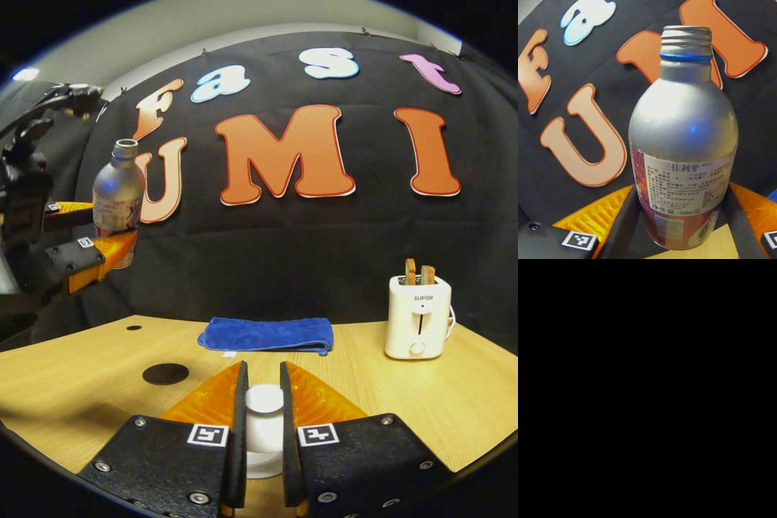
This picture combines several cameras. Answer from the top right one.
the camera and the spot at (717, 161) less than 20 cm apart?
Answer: Yes.
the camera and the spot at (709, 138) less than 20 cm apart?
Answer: Yes.
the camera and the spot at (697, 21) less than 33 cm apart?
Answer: No.
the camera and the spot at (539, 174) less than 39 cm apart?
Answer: No.
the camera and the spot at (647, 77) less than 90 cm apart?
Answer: Yes.
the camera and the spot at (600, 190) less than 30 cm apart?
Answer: No.
